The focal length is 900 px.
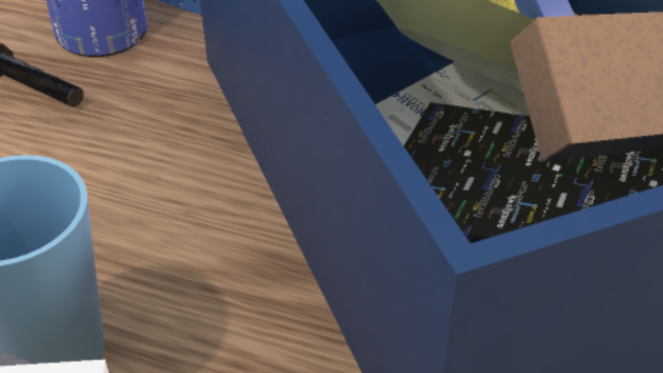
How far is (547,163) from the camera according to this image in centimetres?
55.0

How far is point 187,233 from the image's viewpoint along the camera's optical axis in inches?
22.84

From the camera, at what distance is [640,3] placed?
642 millimetres

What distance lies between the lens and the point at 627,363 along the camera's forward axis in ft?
1.421

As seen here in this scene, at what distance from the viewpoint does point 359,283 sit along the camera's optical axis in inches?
18.09

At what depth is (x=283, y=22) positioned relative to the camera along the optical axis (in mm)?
469

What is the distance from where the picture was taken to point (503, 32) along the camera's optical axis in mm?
484

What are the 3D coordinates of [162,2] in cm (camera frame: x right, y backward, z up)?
(-14.6, -77.9, 15.9)

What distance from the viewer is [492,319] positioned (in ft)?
1.180
